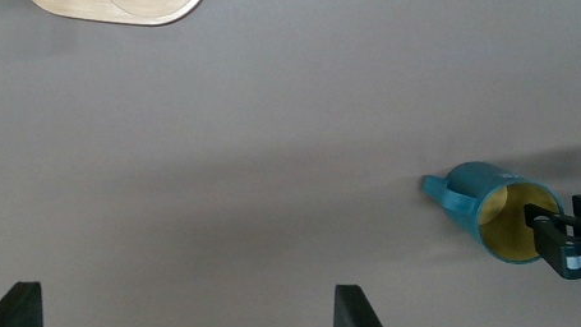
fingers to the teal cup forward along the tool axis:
287mm.
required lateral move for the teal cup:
Right.
